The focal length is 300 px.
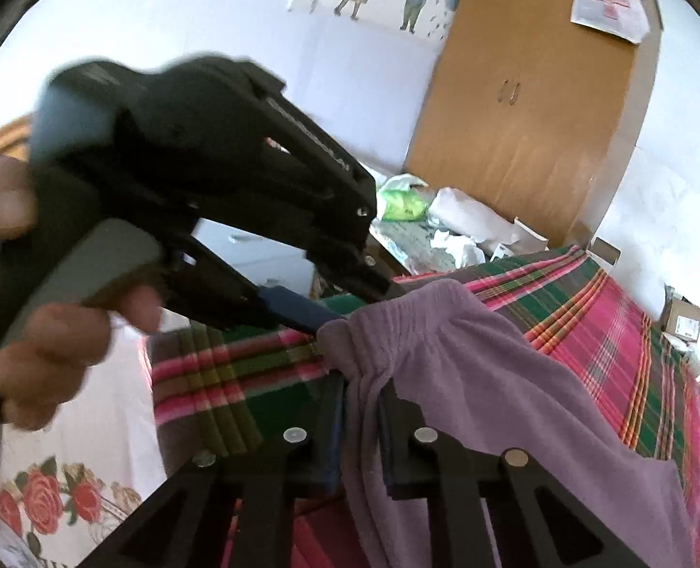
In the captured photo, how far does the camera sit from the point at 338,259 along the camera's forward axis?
11.8cm

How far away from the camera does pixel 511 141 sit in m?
0.853

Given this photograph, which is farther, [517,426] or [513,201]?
[513,201]

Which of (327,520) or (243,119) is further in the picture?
(327,520)

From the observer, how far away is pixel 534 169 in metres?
0.814

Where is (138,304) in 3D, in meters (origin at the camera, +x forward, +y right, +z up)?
(0.083, -0.073, -0.006)

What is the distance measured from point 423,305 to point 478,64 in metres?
1.217

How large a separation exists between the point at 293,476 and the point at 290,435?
0.014 metres

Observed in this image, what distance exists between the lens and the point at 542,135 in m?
0.749

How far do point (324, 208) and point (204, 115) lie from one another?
51mm

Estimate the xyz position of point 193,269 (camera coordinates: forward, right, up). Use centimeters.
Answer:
(13.0, -7.6, 0.8)

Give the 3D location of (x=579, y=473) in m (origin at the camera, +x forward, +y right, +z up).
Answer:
(0.107, 0.135, -0.110)

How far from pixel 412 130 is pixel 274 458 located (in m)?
1.445

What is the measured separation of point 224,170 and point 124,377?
52.1 cm

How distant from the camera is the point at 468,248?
564 mm

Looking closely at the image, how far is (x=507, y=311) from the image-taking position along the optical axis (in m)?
0.263

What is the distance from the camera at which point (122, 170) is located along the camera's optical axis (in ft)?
0.213

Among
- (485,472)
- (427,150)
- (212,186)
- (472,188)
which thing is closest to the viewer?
(485,472)

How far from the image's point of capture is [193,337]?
169 mm

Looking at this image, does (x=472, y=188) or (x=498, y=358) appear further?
(x=472, y=188)

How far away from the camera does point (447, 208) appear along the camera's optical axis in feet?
2.204

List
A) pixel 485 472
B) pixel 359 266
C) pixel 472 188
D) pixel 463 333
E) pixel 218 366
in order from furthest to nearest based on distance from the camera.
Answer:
pixel 472 188 > pixel 463 333 > pixel 218 366 > pixel 359 266 > pixel 485 472

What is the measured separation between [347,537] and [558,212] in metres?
1.033
